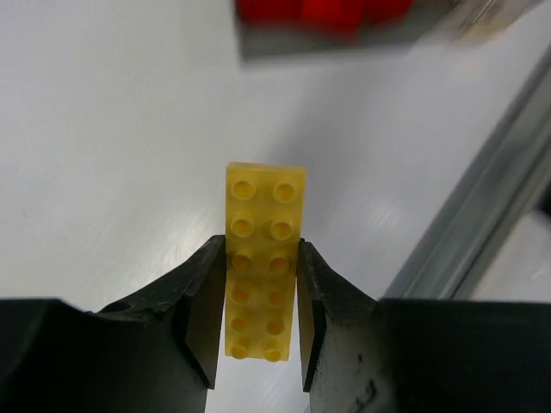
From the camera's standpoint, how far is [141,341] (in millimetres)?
54

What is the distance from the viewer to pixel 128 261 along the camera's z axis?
26.5cm

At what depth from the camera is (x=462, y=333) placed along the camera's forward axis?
31 mm

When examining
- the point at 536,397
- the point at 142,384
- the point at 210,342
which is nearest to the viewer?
the point at 536,397

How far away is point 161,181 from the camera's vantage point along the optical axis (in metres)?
0.266

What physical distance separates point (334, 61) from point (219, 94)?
99 mm

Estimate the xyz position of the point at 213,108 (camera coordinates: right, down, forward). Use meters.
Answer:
(-0.050, -0.081, 0.270)

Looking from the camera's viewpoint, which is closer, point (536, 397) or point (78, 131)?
point (536, 397)

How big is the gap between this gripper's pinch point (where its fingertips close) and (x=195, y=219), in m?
0.134

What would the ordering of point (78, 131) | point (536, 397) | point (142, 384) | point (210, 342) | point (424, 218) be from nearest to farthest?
point (536, 397) < point (142, 384) < point (210, 342) < point (78, 131) < point (424, 218)

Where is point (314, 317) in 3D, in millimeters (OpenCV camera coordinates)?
(9, 25, 79)

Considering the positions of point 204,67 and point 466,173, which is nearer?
point 204,67

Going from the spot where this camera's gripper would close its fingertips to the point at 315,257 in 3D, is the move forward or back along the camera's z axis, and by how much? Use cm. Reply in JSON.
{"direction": "back", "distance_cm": 3.1}

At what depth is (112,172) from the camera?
0.262 metres

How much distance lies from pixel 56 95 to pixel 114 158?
64 millimetres

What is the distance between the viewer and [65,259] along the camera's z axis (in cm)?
25.9

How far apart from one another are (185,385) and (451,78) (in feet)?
1.038

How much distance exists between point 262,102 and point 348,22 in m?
0.086

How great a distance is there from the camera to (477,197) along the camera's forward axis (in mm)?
300

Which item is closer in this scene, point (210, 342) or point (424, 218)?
point (210, 342)

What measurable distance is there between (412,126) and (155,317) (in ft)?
0.925

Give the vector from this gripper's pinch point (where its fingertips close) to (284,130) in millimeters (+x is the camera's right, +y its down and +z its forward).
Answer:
(13, -81, 127)

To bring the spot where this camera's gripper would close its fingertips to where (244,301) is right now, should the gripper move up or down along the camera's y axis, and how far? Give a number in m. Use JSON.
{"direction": "down", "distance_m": 0.023}

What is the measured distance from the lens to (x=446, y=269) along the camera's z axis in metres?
0.301

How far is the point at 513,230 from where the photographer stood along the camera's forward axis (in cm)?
30.1

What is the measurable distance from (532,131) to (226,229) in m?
0.318

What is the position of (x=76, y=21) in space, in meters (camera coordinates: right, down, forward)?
(-0.154, -0.145, 0.258)
